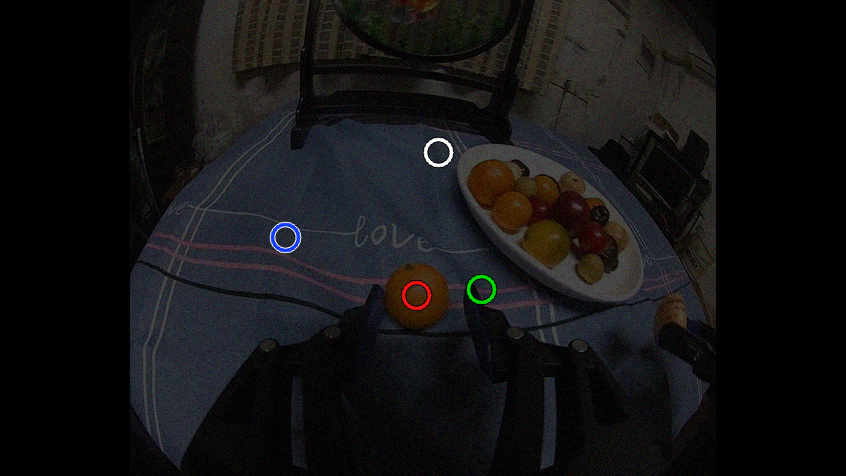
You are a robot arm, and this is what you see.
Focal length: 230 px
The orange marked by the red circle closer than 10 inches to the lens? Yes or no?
Yes.

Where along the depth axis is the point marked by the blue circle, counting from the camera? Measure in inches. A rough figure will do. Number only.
6

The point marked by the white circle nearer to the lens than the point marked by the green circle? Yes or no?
No.

